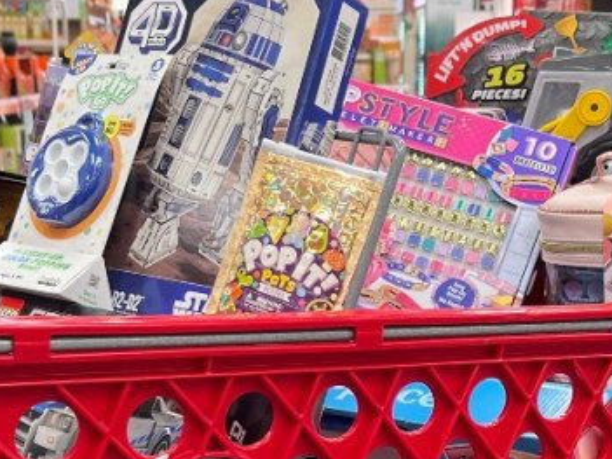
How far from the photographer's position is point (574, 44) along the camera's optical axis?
1465mm

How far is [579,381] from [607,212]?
0.19 metres

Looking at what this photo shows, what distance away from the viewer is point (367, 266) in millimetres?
1144

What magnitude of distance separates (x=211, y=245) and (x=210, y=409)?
14.4 inches

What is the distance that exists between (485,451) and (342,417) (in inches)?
10.7

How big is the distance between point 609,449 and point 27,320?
58 cm

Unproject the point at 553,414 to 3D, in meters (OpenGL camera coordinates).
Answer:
(0.28, -0.21, -1.19)

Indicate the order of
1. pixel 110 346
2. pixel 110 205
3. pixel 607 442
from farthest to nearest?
pixel 110 205 > pixel 607 442 > pixel 110 346

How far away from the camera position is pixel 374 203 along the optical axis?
116 cm

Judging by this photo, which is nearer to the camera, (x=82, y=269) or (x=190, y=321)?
(x=190, y=321)

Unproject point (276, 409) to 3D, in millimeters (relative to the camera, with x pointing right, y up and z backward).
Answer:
(-26, -159, -926)

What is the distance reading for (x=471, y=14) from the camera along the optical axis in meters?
9.65

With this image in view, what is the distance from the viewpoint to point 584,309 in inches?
38.0

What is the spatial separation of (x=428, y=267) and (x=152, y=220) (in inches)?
13.3

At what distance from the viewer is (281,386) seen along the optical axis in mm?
918

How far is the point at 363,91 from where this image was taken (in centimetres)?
140

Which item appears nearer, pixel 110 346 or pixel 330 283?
pixel 110 346

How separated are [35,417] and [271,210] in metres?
0.34

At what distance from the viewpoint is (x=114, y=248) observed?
1.25 metres

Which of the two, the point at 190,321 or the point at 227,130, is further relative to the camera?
the point at 227,130

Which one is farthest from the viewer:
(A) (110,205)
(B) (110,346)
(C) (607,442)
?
(A) (110,205)

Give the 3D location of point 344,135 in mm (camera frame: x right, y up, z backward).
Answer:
(50, 121, -1347)

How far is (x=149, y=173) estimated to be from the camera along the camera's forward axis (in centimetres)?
127
